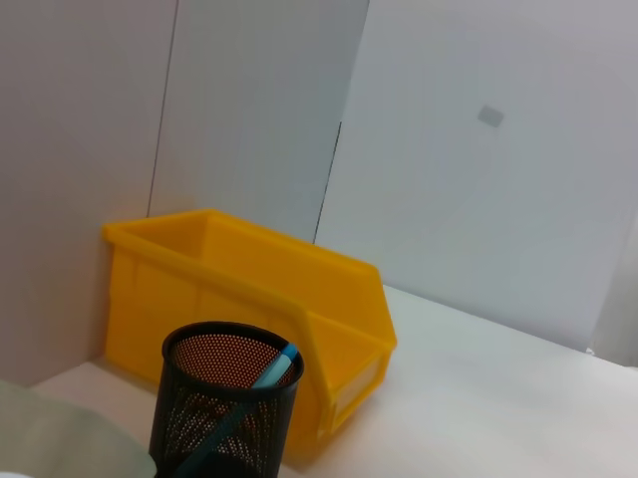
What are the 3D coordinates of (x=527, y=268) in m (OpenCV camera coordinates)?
(0.289, 0.036, 0.819)

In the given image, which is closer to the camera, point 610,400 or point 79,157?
point 79,157

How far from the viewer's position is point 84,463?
337mm

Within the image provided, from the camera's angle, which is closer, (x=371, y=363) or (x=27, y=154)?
(x=27, y=154)

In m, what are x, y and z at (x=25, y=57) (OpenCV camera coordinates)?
(-0.174, -0.112, 0.372)

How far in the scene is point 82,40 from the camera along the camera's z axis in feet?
1.33

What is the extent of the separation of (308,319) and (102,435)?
0.471 ft

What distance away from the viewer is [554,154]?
779 millimetres

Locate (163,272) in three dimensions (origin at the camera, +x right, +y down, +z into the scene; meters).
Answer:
(-0.113, 0.023, 0.463)

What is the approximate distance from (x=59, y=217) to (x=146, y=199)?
9.3cm

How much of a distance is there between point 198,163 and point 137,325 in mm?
168

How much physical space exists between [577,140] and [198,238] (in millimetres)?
492

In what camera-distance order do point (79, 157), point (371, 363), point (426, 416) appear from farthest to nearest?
point (426, 416), point (371, 363), point (79, 157)

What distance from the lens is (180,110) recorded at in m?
0.53

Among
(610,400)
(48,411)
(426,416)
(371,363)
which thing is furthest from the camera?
(610,400)

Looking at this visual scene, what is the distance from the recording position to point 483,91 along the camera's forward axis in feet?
2.60

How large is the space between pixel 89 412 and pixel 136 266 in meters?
0.15

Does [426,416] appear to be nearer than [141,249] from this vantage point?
No

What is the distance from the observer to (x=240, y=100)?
0.61 metres

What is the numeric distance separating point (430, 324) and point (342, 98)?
1.089 feet

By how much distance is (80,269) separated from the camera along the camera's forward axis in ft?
1.55

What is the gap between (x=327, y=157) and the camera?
86.8cm

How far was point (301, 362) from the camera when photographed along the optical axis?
36.0 cm
